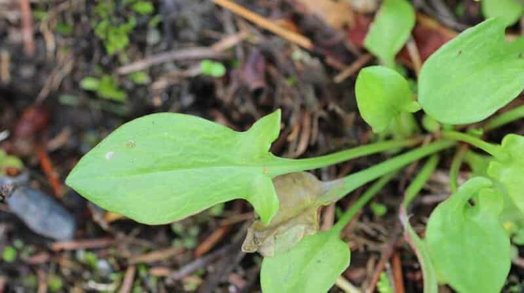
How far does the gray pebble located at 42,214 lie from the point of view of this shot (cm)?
~14.5 centimeters
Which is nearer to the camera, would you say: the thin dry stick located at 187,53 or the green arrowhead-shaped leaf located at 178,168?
The green arrowhead-shaped leaf
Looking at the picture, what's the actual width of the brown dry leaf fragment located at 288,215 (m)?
~0.009 meters
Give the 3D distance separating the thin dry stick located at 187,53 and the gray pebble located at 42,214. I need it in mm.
~36 millimeters
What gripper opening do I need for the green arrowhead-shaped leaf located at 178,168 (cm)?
~1.3 centimeters
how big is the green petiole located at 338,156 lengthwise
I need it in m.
~0.022 meters
